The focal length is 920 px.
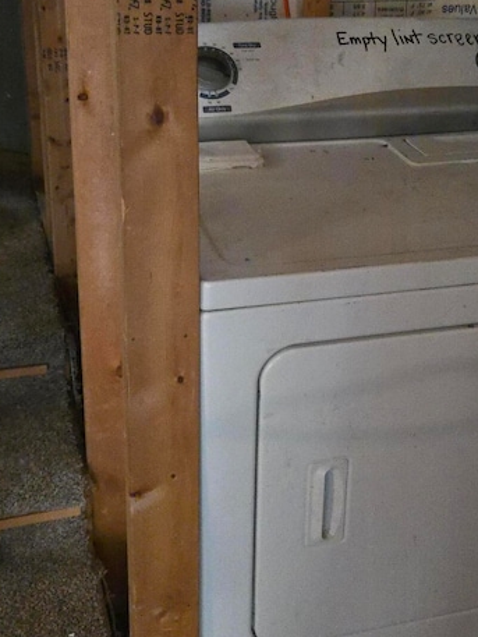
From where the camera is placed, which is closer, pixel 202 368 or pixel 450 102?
pixel 202 368

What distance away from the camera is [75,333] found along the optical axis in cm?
194

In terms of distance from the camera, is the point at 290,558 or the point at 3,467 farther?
the point at 3,467

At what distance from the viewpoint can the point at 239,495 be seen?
130cm

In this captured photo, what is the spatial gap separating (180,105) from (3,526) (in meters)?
0.96

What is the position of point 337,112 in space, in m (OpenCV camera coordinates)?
(0.18, -0.38, 1.69)

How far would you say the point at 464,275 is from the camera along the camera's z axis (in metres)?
1.24

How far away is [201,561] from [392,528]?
11.3 inches

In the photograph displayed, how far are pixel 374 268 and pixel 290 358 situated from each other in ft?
0.54

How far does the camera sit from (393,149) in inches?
65.4

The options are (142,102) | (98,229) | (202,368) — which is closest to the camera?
(142,102)

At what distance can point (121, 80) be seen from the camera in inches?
38.2

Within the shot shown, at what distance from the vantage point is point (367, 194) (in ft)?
4.74

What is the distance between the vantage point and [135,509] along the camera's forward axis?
3.98 ft

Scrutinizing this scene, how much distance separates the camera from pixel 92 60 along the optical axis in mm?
1310

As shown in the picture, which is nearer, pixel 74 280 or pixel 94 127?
pixel 94 127

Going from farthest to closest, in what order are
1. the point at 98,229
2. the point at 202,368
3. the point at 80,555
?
the point at 80,555, the point at 98,229, the point at 202,368

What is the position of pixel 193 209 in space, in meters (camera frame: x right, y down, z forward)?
(-0.05, -0.13, 1.06)

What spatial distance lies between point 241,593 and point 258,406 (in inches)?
11.9

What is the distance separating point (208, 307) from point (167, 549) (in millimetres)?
336

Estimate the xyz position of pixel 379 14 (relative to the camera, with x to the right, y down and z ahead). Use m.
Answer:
(0.33, -0.72, 2.11)

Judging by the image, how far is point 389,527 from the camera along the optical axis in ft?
4.57

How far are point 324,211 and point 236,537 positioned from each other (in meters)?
0.48
